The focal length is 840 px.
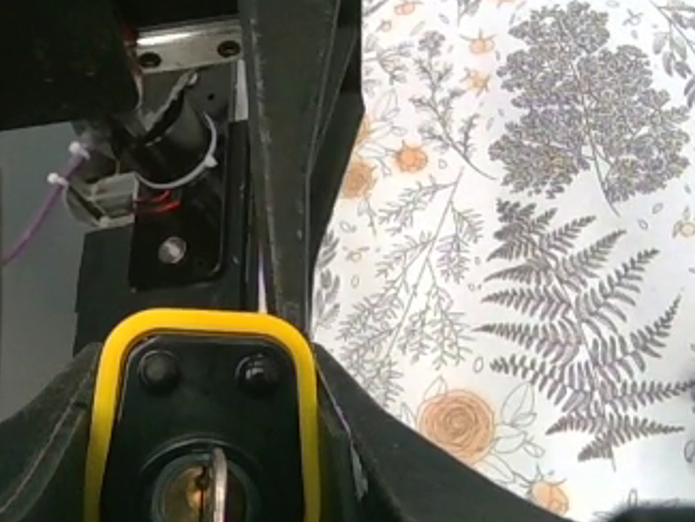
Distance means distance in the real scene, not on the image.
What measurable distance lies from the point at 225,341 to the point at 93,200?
0.519 meters

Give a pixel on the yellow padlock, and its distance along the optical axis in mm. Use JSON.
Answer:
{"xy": [197, 456], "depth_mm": 104}

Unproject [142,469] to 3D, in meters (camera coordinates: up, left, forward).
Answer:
(-0.026, 0.026, 0.103)

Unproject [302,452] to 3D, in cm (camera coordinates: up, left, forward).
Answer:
(-2.5, 0.6, 10.9)

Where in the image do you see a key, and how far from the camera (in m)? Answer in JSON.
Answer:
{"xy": [217, 508], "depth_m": 0.101}

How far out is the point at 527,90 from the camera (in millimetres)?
538

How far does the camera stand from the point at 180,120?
535mm

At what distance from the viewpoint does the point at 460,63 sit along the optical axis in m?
0.564

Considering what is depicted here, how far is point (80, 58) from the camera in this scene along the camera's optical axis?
0.606ft

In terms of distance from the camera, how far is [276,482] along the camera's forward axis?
10.6 centimetres

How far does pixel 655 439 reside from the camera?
0.425m

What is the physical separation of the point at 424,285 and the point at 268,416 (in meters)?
0.391

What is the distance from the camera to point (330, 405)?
4.43 inches

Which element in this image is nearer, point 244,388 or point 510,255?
point 244,388

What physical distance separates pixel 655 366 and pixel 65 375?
37.5cm

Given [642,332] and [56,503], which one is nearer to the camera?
[56,503]

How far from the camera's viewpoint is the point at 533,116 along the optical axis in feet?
1.733

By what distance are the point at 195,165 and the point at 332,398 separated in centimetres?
46.6

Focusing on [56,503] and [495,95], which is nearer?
[56,503]
